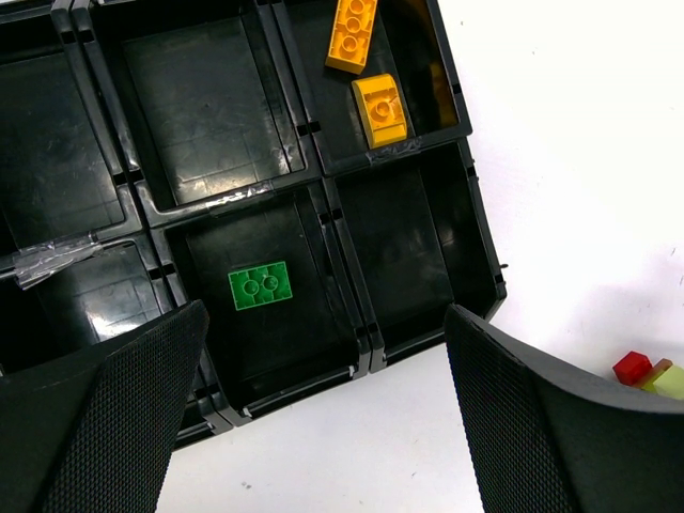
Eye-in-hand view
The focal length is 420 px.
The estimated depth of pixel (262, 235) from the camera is 36.5 cm.
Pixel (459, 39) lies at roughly 39.1 cm from the camera.
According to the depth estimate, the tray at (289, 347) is 37.8 cm from the camera.
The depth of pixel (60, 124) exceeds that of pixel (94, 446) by 23.7 cm.
